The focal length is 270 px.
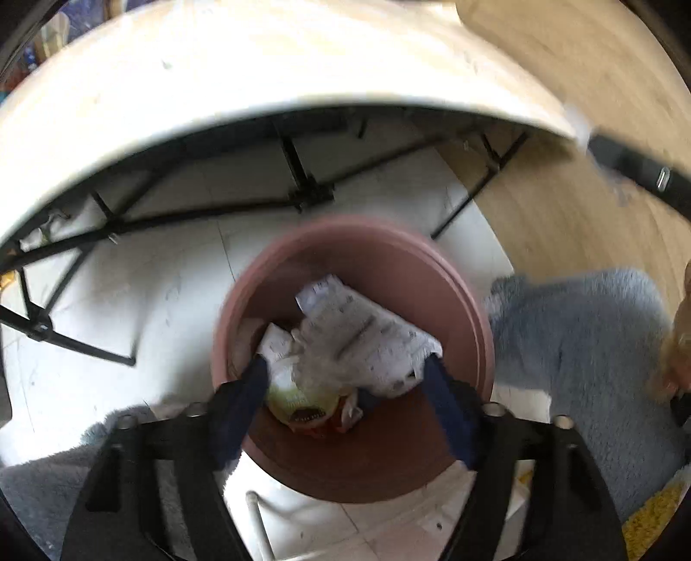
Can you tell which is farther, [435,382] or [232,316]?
[232,316]

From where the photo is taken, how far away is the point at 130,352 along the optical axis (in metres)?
0.429

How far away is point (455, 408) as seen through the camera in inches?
3.23

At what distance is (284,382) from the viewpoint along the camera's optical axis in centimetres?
27.6

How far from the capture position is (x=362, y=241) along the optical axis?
0.880 ft

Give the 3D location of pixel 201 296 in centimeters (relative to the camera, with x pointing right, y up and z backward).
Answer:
(-30.5, -2.1, -51.3)

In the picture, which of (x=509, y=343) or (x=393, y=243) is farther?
(x=509, y=343)

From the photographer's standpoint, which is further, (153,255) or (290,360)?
(153,255)

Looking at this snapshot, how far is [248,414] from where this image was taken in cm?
8.9

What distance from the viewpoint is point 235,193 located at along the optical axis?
61.5cm

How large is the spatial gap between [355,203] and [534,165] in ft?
1.776

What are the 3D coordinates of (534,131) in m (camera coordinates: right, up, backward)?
(0.170, 0.138, -0.160)

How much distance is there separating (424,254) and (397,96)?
18.9 cm

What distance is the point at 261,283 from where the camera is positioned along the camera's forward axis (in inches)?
8.93

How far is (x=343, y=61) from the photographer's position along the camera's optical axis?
0.319ft

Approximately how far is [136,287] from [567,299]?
2.585 feet

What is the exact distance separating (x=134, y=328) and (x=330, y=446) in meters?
0.488

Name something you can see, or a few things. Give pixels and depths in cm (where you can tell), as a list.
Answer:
- paper scrap (367, 332): 28.2 cm
- bin (458, 276): 26.0 cm
- clear wrapper (320, 367)
